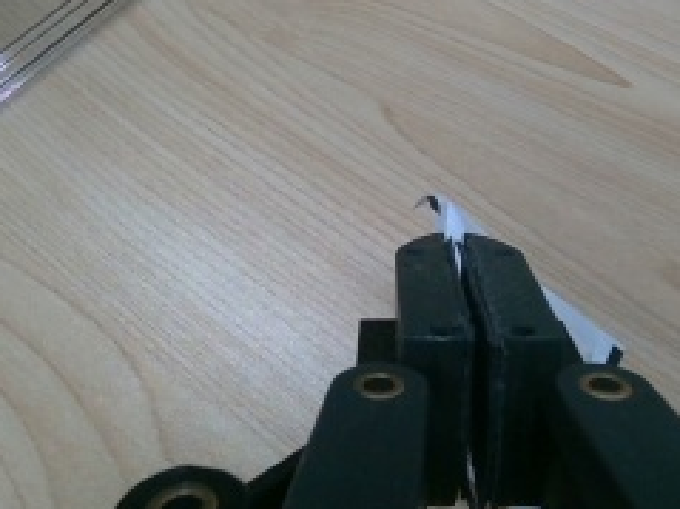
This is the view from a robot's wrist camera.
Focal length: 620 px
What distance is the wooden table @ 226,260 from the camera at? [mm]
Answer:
Looks like 165 mm.
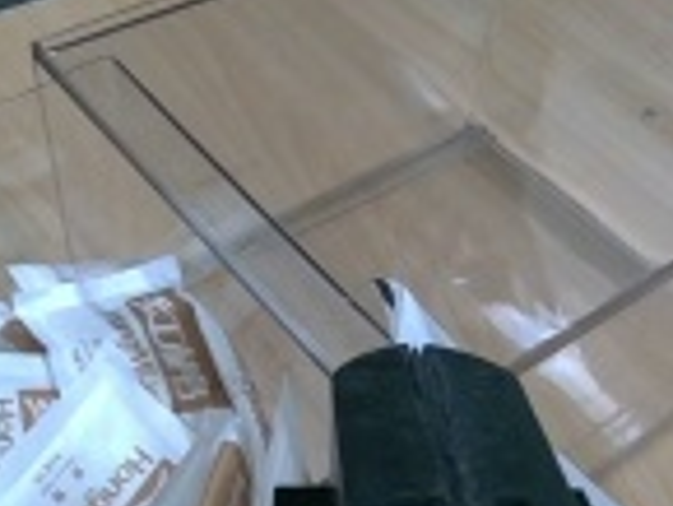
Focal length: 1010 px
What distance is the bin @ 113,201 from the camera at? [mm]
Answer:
Looks like 273 mm.
